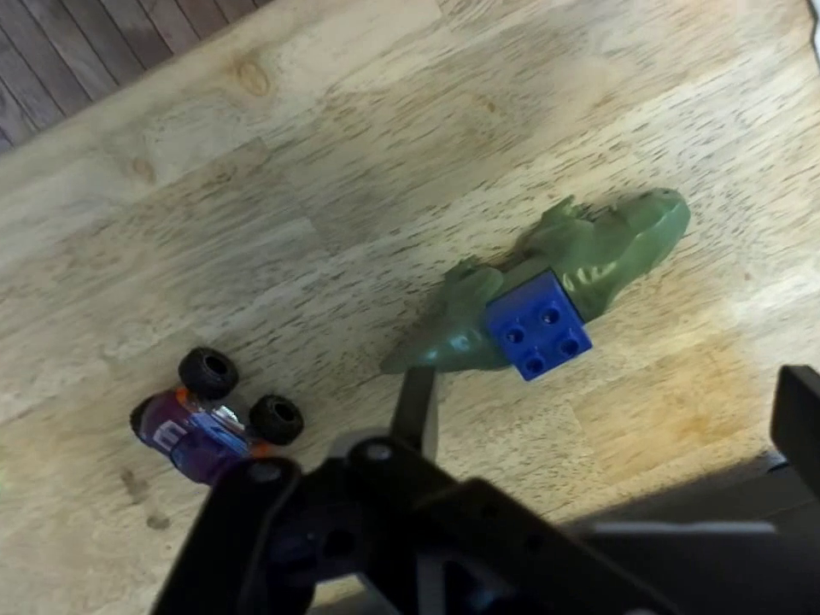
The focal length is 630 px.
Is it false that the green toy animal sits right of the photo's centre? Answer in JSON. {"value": "no"}
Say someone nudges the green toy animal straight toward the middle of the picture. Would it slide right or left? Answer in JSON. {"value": "left"}
